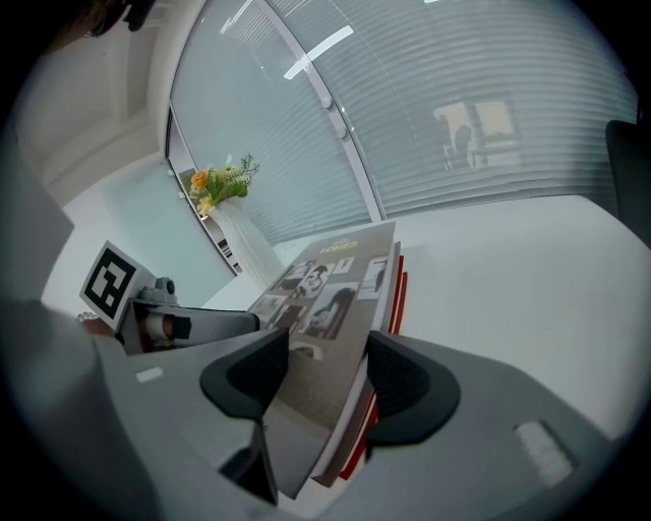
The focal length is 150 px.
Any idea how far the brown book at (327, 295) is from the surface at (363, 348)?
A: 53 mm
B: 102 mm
A
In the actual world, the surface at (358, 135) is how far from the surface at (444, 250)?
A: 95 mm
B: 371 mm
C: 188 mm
B
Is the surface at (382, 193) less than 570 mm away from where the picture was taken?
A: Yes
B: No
A
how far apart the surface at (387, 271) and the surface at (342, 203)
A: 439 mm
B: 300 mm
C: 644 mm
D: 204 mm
A
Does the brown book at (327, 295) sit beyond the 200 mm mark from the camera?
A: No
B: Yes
A
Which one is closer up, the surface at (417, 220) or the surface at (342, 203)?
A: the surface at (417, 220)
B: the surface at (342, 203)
A
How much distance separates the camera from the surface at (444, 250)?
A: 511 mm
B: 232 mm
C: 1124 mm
B
